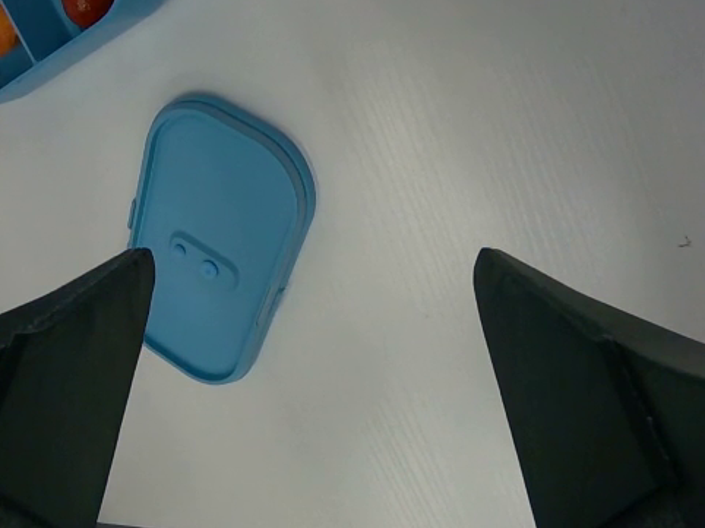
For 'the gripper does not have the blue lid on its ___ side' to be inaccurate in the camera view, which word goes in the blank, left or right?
left

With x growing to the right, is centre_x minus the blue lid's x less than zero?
no

